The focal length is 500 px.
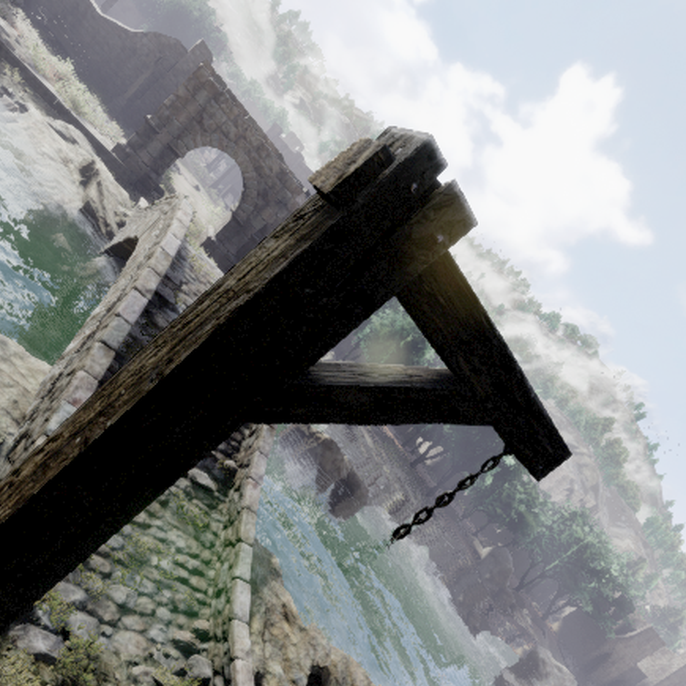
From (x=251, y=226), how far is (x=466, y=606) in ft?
98.6

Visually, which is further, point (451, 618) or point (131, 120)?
point (131, 120)

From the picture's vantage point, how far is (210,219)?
121ft

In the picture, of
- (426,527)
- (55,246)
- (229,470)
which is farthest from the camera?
(426,527)

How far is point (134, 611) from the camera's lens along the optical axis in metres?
6.90

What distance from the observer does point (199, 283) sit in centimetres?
1256

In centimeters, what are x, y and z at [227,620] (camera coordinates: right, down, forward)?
(-185, 445, 757)

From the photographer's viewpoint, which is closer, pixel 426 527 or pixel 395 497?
pixel 395 497

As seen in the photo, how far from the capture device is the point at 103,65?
32692 millimetres

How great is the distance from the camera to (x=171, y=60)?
33556mm

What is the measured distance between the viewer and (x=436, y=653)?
23177 mm

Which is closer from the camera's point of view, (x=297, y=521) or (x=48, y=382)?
(x=48, y=382)

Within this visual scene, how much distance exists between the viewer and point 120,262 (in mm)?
17627

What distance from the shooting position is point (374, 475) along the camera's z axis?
3318cm

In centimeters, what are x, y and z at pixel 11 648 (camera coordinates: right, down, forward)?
(-362, 334, 512)

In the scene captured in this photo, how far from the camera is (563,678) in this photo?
37481 mm

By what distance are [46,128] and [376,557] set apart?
23803mm

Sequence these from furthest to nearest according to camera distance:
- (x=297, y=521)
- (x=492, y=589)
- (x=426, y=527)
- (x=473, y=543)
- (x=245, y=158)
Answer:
(x=473, y=543)
(x=492, y=589)
(x=426, y=527)
(x=245, y=158)
(x=297, y=521)

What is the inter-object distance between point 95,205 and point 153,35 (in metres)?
19.5

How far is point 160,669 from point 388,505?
27537mm

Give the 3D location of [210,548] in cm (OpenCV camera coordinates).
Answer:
(-245, 380, 890)

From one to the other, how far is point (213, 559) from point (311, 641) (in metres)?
2.77

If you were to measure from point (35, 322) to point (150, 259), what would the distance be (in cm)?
539
